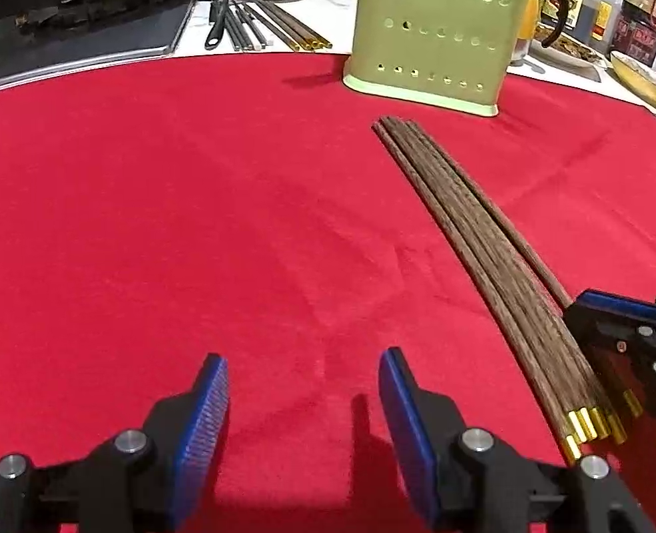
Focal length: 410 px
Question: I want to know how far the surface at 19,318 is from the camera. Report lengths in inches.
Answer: 6.0 in

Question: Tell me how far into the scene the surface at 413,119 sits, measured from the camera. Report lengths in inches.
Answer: 11.9 in

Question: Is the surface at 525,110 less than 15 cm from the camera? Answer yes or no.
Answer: No

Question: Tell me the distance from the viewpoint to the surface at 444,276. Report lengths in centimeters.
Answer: 20.0 cm

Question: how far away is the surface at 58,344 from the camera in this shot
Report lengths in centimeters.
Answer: 14.9 cm

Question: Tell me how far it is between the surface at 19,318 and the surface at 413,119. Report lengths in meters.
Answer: 0.294 m

